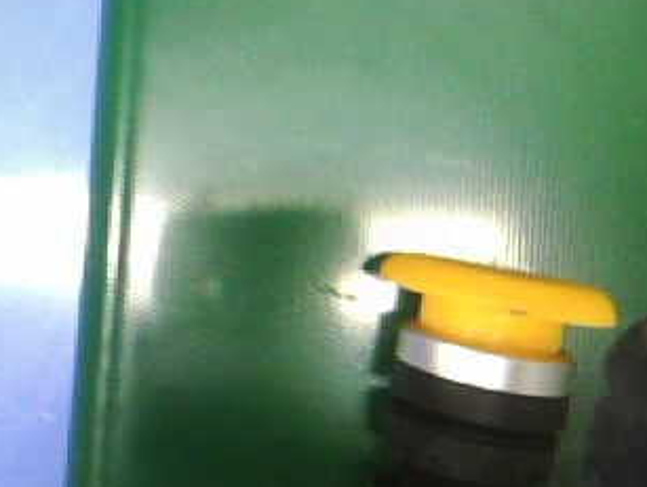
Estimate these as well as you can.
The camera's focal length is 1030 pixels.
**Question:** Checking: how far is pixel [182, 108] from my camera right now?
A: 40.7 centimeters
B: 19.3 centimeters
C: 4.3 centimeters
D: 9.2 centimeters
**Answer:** B

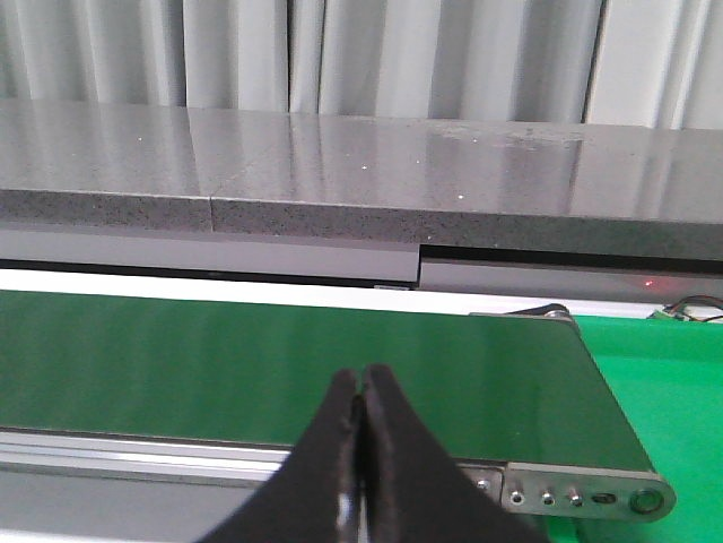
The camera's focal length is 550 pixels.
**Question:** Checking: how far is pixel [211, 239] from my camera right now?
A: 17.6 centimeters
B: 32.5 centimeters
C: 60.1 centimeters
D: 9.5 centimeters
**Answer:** C

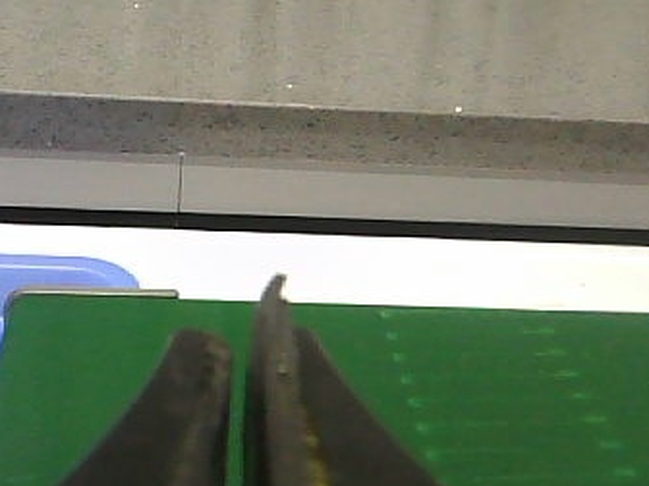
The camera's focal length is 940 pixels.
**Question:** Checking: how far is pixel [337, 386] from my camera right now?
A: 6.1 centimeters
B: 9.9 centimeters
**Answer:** B

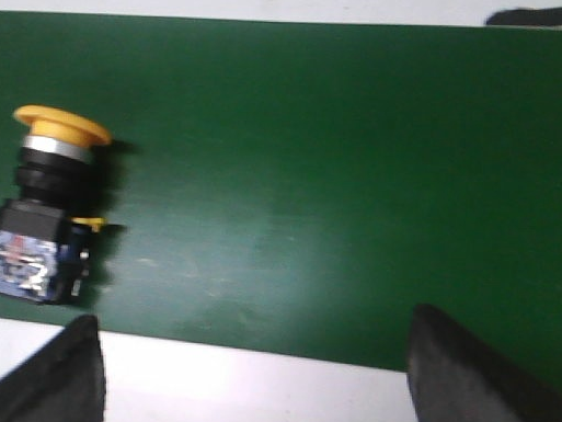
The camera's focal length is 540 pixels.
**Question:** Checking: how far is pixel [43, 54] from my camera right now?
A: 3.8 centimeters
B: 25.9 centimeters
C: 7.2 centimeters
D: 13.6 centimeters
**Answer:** B

